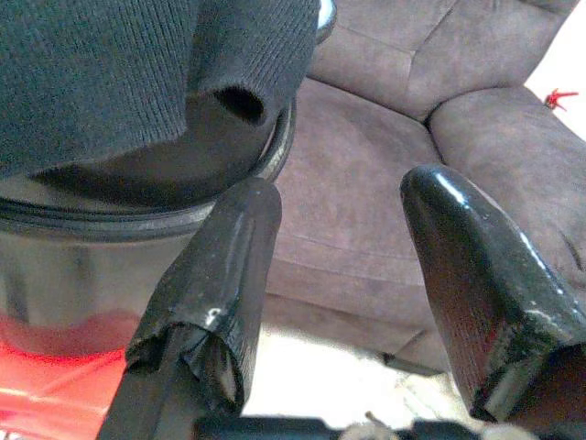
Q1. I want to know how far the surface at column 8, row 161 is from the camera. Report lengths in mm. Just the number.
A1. 97

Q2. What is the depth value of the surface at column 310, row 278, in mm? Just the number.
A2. 632

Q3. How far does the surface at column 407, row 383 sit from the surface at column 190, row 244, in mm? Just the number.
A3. 961

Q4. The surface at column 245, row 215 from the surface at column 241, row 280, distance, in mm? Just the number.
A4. 18

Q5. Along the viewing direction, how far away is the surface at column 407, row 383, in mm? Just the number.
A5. 889

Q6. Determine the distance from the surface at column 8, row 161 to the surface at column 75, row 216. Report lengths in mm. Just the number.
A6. 48

